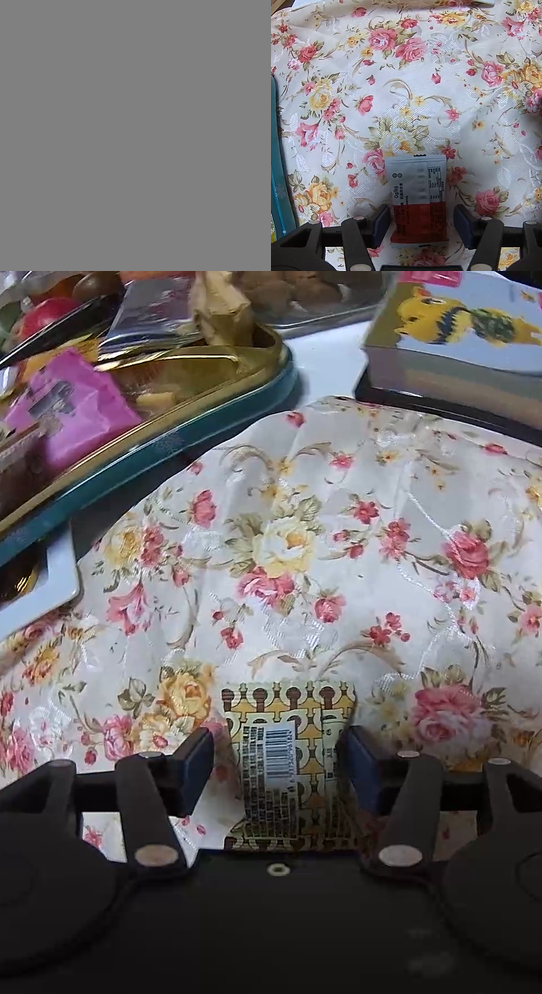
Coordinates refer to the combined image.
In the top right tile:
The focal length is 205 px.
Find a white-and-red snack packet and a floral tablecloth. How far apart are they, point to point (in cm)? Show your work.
White-and-red snack packet: pixel (418, 200), depth ~ 15.2 cm
Floral tablecloth: pixel (419, 78), depth ~ 16.9 cm
Offset in the image plane ~ 10.2 cm
Depth offset = 16.9 - 15.2 = 1.7 cm
Total distance = sqrt(offset in the image plane**2 + depth offset**2) = sqrt(10.2**2 + 1.7**2) = 10.3 cm
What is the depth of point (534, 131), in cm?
16.5
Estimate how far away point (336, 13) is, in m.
0.16
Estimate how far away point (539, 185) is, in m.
0.17
